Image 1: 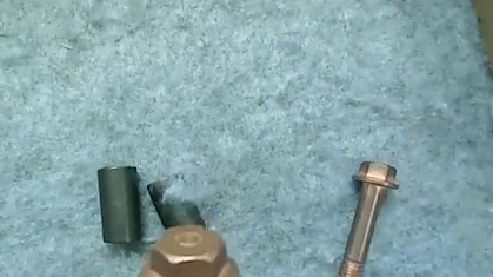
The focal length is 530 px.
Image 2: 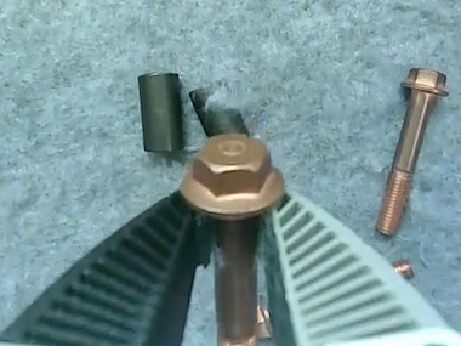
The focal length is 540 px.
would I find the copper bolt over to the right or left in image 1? Right.
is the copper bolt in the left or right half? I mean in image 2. Right.
